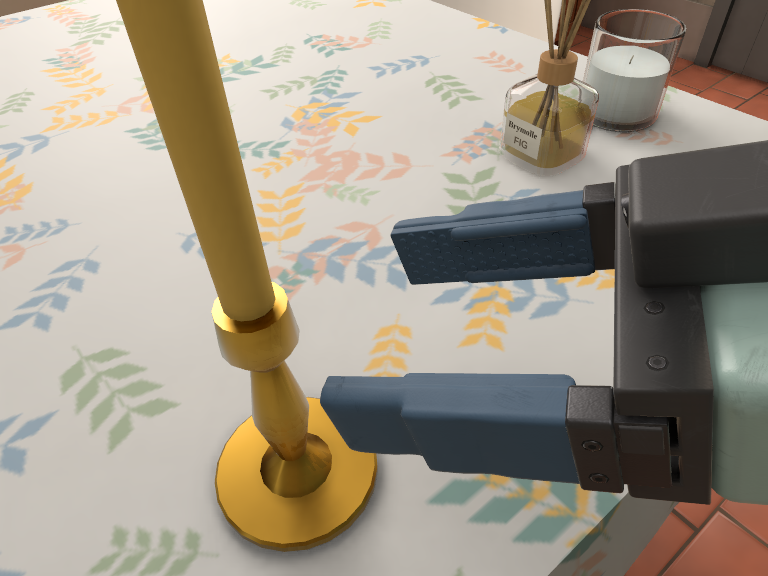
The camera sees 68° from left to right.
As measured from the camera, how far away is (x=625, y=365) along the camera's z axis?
13.2cm

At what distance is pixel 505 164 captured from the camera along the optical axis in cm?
53.3

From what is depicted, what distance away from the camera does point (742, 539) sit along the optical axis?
1010mm

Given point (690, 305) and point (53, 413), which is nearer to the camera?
point (690, 305)

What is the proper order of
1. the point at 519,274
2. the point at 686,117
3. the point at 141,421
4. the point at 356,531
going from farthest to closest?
the point at 686,117
the point at 141,421
the point at 356,531
the point at 519,274

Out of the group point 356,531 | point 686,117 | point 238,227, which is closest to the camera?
point 238,227

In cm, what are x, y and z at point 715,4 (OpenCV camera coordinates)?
(129.3, -110.6, 221.4)

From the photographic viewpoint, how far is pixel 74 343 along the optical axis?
15.48 inches

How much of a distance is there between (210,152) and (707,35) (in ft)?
8.863

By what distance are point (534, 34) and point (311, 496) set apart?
1.054 meters

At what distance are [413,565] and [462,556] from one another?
0.082 ft

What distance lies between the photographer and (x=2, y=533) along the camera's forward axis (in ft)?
0.984

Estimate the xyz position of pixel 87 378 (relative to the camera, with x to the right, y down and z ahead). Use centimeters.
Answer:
(-19.4, 5.9, 37.1)

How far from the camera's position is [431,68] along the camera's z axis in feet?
2.256

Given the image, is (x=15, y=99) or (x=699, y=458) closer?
(x=699, y=458)

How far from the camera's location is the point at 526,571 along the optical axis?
0.277 metres

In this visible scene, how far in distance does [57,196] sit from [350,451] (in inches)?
15.33

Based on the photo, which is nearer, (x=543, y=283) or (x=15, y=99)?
(x=543, y=283)

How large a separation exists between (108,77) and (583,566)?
2.384ft

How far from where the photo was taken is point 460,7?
1.236m

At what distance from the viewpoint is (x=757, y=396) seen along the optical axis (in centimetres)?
11.8

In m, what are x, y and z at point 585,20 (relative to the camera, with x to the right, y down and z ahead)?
(0.955, -1.268, 2.690)

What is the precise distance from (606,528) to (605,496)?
17 mm
